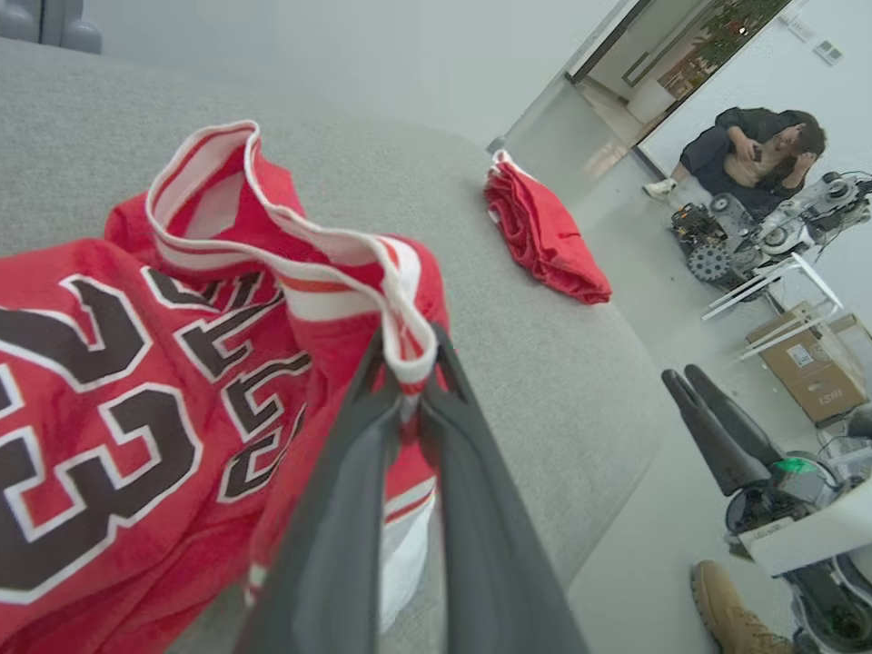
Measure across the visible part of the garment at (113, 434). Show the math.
Physical span ≈ 14.5 cm
Edge pixels: (26, 253), (199, 611)
Span in the image = √((199 - 26)² + (611 - 253)²) = 398 px
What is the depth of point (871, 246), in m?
2.598
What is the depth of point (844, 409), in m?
2.136
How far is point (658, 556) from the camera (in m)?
0.928
